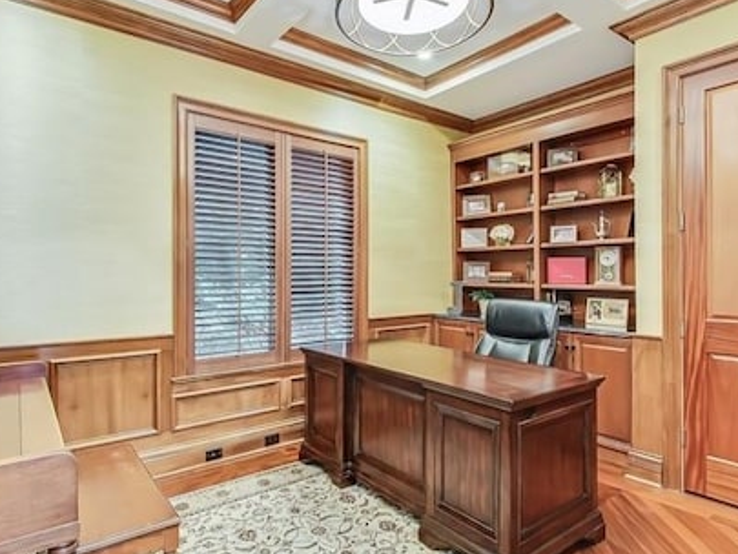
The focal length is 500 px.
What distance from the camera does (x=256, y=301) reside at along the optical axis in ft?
11.8

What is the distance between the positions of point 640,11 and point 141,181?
3189 millimetres

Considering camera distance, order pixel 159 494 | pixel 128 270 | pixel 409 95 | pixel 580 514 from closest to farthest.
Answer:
1. pixel 159 494
2. pixel 580 514
3. pixel 128 270
4. pixel 409 95

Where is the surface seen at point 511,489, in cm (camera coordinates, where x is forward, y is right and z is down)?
(203, 57, 85)

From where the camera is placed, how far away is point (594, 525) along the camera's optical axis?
239 centimetres

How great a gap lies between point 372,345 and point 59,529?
2.33m

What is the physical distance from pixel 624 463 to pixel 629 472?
18 cm

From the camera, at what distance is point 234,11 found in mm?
3121

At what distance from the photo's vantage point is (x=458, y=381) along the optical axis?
2319 millimetres

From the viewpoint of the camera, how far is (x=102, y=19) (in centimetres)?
287

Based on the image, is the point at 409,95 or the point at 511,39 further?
the point at 409,95

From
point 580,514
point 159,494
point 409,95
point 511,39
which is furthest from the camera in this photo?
point 409,95

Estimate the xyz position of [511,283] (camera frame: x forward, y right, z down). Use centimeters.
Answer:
(454, 127, 6)

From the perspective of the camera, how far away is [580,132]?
158 inches

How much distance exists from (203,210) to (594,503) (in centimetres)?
284

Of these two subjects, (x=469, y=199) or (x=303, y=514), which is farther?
(x=469, y=199)

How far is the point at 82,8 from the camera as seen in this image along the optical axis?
2791mm

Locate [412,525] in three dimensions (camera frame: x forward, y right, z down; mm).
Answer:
(2546, 217, 1265)

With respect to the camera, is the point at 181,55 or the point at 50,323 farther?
the point at 181,55

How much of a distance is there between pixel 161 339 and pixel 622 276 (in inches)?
134

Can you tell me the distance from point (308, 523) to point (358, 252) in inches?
88.8

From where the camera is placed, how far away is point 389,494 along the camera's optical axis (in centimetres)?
272

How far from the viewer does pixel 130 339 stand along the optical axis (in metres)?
3.01
